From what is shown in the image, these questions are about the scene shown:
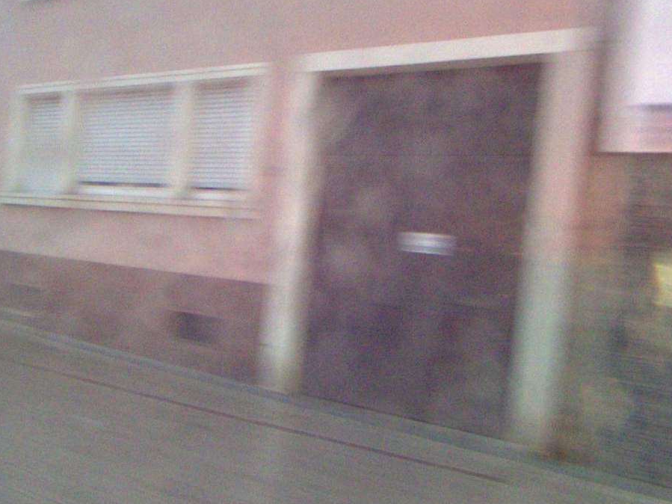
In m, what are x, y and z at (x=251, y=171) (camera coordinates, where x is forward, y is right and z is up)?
(8.52, -0.99, 0.90)

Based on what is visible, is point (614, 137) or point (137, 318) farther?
point (137, 318)

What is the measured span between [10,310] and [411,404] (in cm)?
646

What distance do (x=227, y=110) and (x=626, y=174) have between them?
4625 millimetres

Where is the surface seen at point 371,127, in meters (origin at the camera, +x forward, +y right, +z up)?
(8.05, 0.36, 1.28)

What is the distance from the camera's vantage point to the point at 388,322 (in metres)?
7.79

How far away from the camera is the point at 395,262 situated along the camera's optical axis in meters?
7.79

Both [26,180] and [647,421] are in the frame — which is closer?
[647,421]

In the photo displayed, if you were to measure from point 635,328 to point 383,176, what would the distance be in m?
2.86

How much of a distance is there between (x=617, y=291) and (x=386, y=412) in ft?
8.31

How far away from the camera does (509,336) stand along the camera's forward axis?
282 inches

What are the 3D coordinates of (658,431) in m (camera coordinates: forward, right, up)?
(6.22, 2.56, -1.39)

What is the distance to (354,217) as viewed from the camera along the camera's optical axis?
8093 mm

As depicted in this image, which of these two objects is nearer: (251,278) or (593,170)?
(593,170)

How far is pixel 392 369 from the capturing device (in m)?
7.72

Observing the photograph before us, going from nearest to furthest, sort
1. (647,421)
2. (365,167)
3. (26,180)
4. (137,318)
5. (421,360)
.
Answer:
1. (647,421)
2. (421,360)
3. (365,167)
4. (137,318)
5. (26,180)

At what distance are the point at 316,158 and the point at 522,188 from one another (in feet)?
7.60

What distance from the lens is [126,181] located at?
982 centimetres

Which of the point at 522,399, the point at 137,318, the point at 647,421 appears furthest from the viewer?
the point at 137,318

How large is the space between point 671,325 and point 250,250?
4.30m

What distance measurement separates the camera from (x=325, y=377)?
809 cm

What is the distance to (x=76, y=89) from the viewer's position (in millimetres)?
10190

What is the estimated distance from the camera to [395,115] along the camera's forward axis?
7976 millimetres
